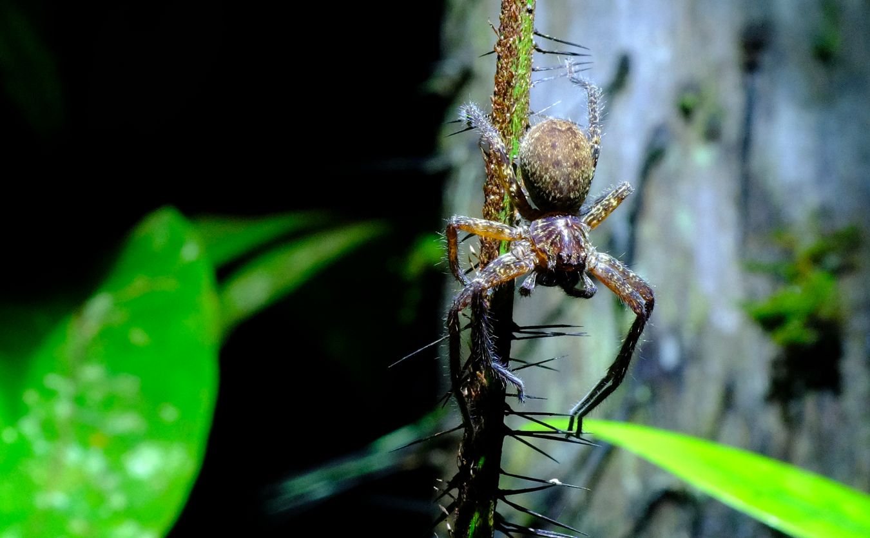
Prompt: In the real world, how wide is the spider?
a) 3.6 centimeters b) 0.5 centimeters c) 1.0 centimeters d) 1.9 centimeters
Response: a)

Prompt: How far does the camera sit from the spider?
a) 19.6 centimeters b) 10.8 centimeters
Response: a)

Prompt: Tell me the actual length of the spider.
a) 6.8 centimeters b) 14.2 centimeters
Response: a)

